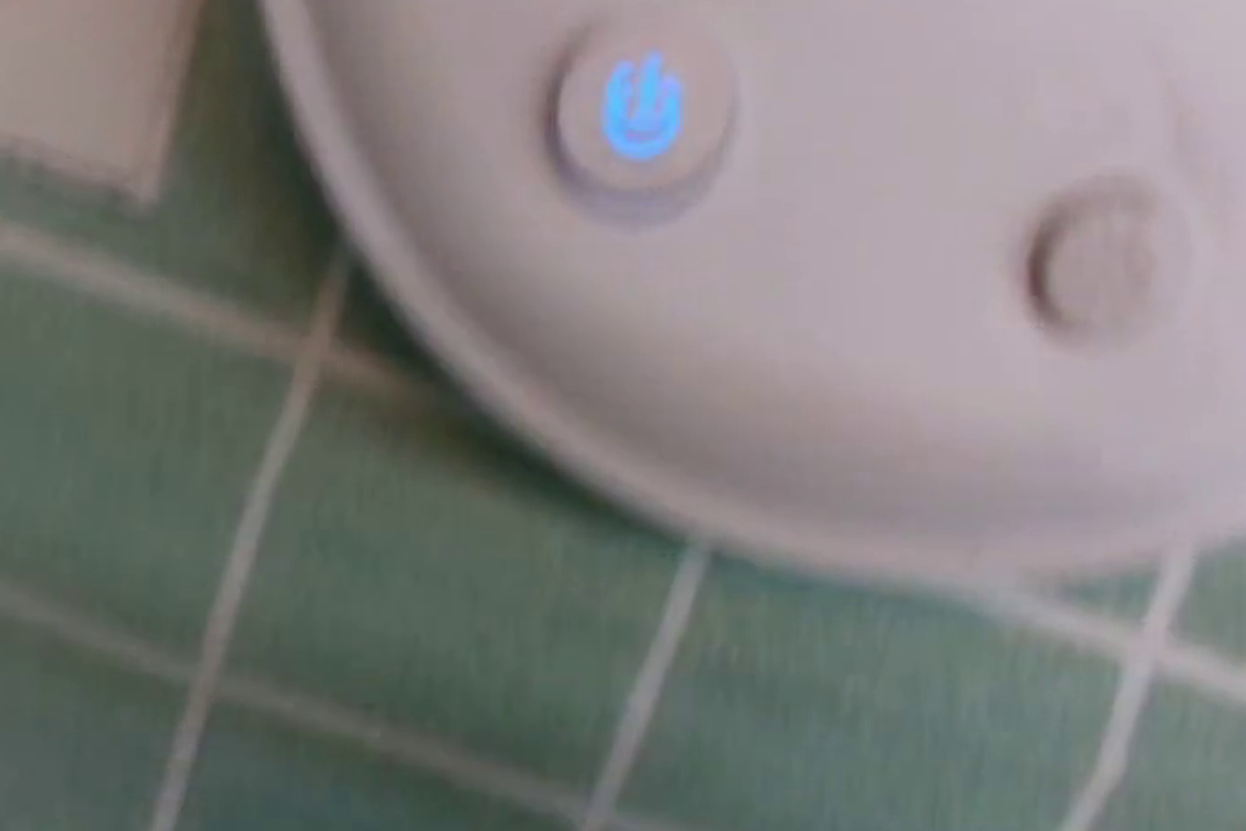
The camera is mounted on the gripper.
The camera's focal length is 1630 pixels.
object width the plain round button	13 mm
